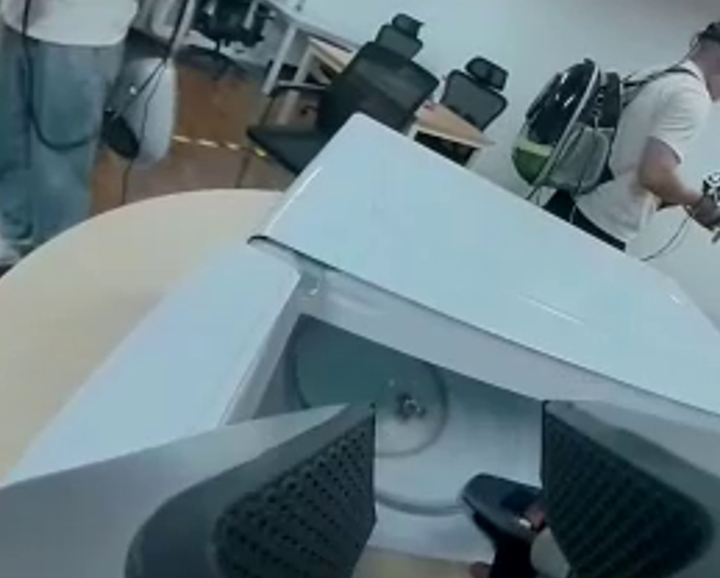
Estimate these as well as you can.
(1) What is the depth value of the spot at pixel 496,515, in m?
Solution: 0.290 m
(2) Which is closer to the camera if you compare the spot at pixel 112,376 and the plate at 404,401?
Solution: The spot at pixel 112,376
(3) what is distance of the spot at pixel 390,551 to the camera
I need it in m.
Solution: 0.354 m
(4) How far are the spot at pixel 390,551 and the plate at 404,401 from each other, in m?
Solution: 0.146 m
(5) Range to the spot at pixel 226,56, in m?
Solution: 3.539 m
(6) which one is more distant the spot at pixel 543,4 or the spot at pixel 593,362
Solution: The spot at pixel 543,4
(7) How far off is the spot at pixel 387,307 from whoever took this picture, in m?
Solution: 0.191 m
